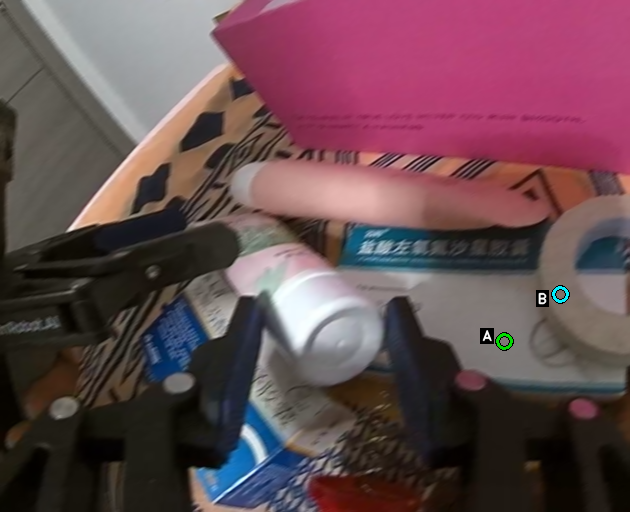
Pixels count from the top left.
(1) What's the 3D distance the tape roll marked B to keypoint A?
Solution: 2.4 centimeters
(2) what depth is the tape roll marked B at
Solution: 10.1 centimeters
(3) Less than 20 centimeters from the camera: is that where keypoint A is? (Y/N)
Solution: Y
